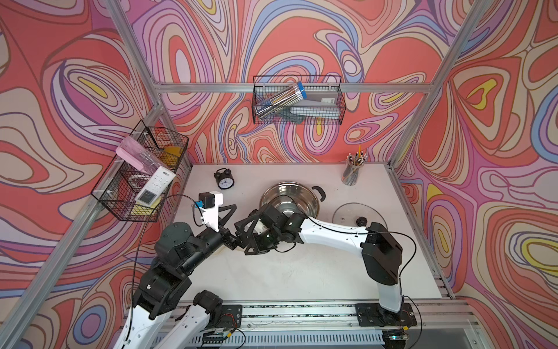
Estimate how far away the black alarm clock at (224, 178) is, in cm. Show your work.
Real span ≈ 12.5 cm
Edges: (219, 167), (229, 189)
Span in the image = √((229 − 219)² + (189 − 167)²) = 24 px
Focal length ≈ 210 px
Distance = focal length × real span ÷ span in the image = 210 × 12.5 ÷ 24 = 109.4 cm
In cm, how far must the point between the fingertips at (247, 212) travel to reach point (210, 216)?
12.0
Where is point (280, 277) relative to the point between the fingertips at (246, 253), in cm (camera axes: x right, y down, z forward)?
12.4, 11.4, 5.8
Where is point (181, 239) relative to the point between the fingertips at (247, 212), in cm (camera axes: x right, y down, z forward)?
-9.9, 2.7, -17.9
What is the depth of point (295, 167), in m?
1.261
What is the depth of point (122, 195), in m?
0.706
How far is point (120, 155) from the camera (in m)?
0.652
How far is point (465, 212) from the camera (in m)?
0.771
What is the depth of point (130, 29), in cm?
74.9
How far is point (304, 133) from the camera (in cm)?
111.6
